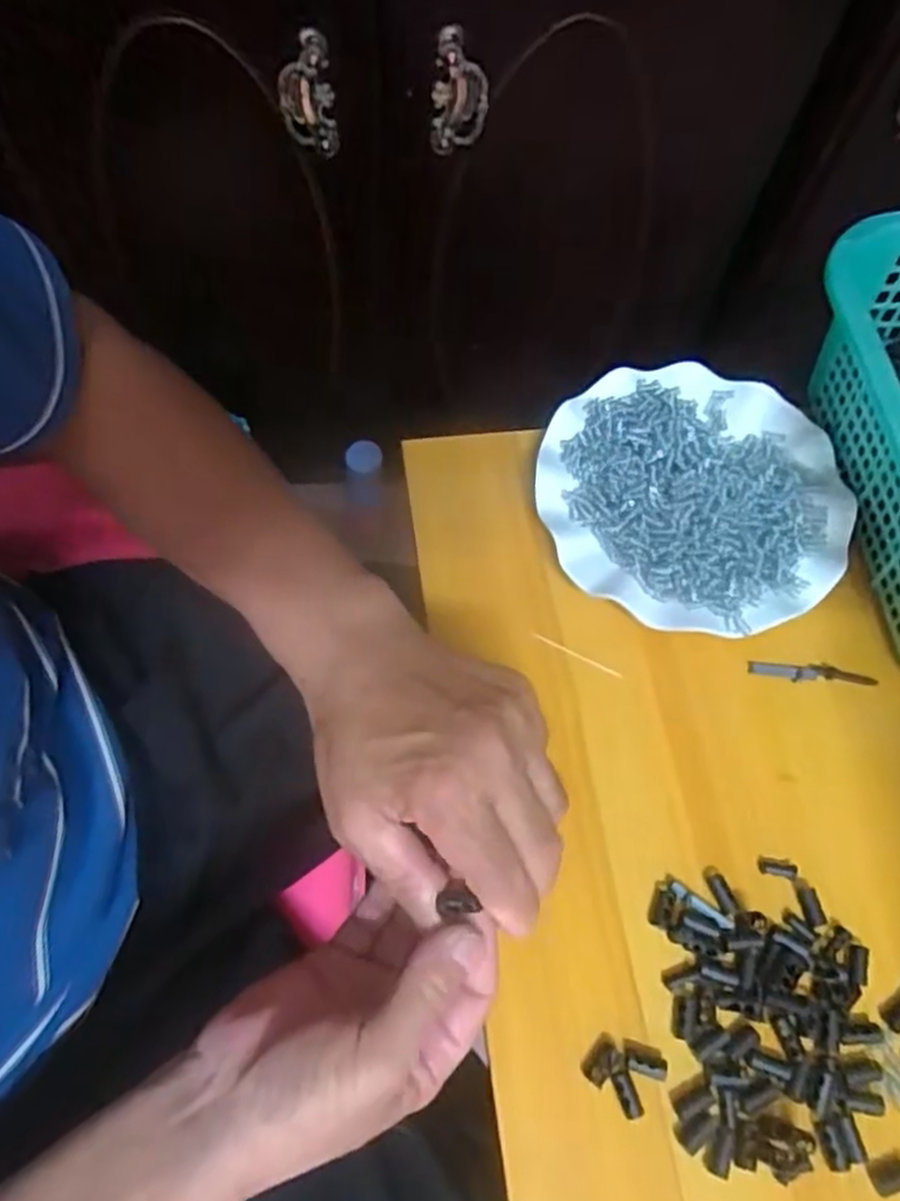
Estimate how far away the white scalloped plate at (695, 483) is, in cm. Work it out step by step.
Opposite edges: (535, 502), (856, 502)
Real size ≈ 19.4 cm
Size in pixels = 856 − 535 = 321 px
Focal length ≈ 760 px
Depth = focal length × real size / size in pixels = 760 × 19.4 / 321 = 45.9 cm
